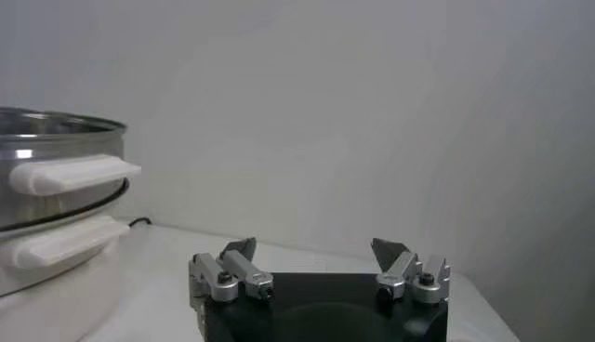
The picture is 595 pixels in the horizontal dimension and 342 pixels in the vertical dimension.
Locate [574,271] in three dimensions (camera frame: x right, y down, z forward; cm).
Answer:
(48.1, 17.5, 53.2)

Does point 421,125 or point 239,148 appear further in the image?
point 239,148

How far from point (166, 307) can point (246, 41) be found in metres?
0.44

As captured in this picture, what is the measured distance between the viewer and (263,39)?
1.769 feet

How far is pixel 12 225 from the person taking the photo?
0.24 m

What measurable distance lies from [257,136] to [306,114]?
0.331 feet

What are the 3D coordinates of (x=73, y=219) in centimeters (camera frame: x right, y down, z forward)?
(-18.6, 3.9, 24.7)

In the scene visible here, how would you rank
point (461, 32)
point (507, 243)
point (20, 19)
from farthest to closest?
point (20, 19) > point (507, 243) > point (461, 32)

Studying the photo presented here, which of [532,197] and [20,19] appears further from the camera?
[20,19]

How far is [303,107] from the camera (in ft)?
1.81

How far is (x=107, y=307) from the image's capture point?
1.088 ft

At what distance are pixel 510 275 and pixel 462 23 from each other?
0.45 metres

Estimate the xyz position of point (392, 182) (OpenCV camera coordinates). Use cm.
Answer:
(16.6, 1.9, 55.1)

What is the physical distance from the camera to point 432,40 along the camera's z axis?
0.49 metres

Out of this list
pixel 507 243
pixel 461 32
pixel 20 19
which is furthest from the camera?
pixel 20 19

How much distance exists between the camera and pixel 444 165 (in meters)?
0.53

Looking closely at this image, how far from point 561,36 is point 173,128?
2.224 feet

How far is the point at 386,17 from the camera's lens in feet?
1.63

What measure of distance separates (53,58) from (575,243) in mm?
1056

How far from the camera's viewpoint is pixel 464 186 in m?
0.53

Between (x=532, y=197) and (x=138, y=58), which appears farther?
(x=138, y=58)

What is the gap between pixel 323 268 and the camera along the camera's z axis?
521 millimetres

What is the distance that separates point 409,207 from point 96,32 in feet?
2.28
